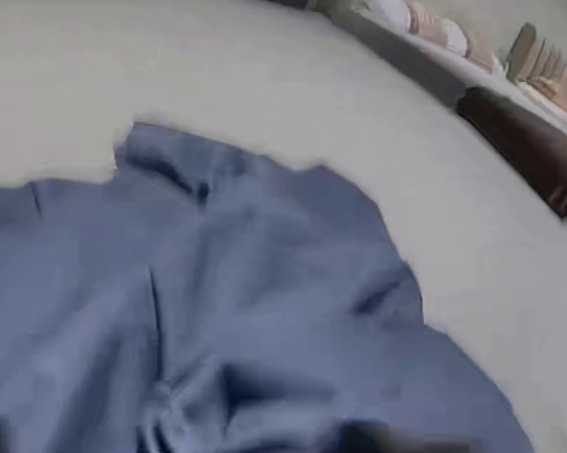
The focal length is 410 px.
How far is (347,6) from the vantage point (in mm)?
2639

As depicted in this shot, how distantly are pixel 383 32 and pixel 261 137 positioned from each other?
7.540ft

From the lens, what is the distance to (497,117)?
5.407 ft

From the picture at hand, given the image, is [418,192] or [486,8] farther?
[486,8]

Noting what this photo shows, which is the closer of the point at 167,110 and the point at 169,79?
the point at 167,110

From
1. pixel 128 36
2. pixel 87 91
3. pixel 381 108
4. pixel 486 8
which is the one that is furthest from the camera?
pixel 486 8

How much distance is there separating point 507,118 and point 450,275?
5.219ft

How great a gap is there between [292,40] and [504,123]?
1.236m

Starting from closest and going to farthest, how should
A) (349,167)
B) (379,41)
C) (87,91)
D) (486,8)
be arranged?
(87,91), (349,167), (379,41), (486,8)

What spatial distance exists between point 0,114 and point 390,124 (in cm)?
51.4

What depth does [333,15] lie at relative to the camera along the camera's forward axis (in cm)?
271.2

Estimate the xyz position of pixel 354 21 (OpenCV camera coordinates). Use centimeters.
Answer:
(53.9, -135.3, 254.8)

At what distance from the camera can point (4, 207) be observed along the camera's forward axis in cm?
19.9

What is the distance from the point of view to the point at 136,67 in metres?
0.432

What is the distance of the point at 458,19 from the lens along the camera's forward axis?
303.3 centimetres

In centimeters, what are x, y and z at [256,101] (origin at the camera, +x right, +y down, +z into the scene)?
(-2.7, -14.7, 46.9)

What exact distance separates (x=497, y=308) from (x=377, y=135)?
280 millimetres

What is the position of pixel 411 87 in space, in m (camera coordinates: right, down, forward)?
(0.309, -0.316, 0.906)

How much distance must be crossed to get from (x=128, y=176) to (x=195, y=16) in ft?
1.981

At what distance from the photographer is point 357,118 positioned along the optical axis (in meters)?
0.559

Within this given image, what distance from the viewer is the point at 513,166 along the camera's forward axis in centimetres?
157.6

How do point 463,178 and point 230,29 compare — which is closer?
point 463,178

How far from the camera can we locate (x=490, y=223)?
0.484 m
